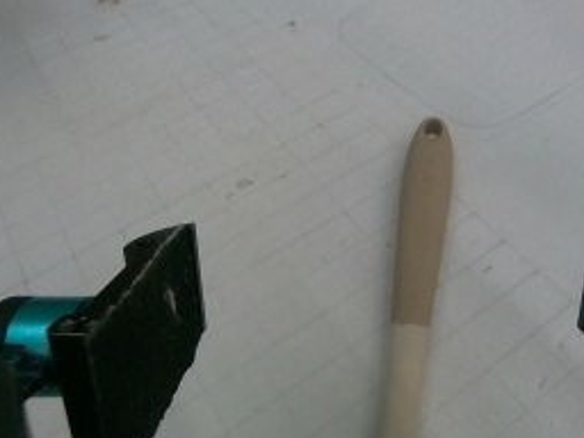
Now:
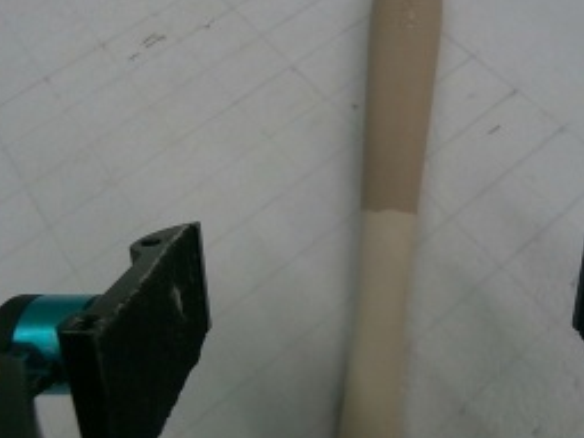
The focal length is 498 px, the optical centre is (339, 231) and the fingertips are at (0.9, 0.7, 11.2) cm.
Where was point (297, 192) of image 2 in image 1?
[345, 305]
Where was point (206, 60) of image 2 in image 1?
[282, 202]
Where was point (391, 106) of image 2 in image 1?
[415, 248]
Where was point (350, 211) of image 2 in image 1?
[383, 322]
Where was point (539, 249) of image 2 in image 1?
[516, 358]
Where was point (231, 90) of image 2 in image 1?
[300, 225]
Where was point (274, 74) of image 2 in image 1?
[332, 216]
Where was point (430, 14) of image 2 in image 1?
[444, 183]
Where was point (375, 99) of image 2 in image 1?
[403, 238]
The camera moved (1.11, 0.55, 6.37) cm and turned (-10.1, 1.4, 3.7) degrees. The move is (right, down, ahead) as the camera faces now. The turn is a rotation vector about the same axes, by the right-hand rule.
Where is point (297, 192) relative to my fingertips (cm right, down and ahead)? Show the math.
Match in image 1: (345, 305)
Lens distortion: small
Without the rotation = (345, 305) rotated by (10.1, -1.4, -3.7) degrees = (335, 217)
Disparity in x = 335 − 297 = 38 px
Pixels from centre = 335 − 339 = -4 px
Depth = (focal length × move right − pixels from centre × move ahead) / disparity = (498 × 1.11 − (-4) × 6.37) / 38 = (552.78 − (-25.48)) / 38 = 578.26 / 38 = 15.2 cm
Right of the camera = (x − centre x) × depth / focal length = (297 − 339) × 15.2 / 498 = -1.3 cm
Down from the camera = (y − centre y) × depth / focal length = (192 − 231) × 15.2 / 498 = -1.2 cm
Offset = (right, down, depth) − fingertips = (-1.3, -1.2, 15.2) − (0.9, 0.7, 11.2) = (-2.2, -1.9, 4.0) cm
Would the fingertips close on that exact spot? no
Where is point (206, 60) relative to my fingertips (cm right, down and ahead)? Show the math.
Match in image 1: (282, 202)
Lens distortion: small
Without the rotation = (282, 202) rotated by (10.1, -1.4, -3.7) degrees = (263, 116)
Disparity in x = 263 − 206 = 57 px
Pixels from centre = 263 − 339 = -76 px
Depth = (focal length × move right − pixels from centre × move ahead) / disparity = (498 × 1.11 − (-76) × 6.37) / 57 = (552.78 − (-484.12)) / 57 = 1036.9 / 57 = 18.2 cm
Right of the camera = (x − centre x) × depth / focal length = (206 − 339) × 18.2 / 498 = -4.9 cm
Down from the camera = (y − centre y) × depth / focal length = (60 − 231) × 18.2 / 498 = -6.2 cm
Offset = (right, down, depth) − fingertips = (-4.9, -6.2, 18.2) − (0.9, 0.7, 11.2) = (-5.8, -6.9, 7.0) cm
Would the fingertips close on that exact spot? no
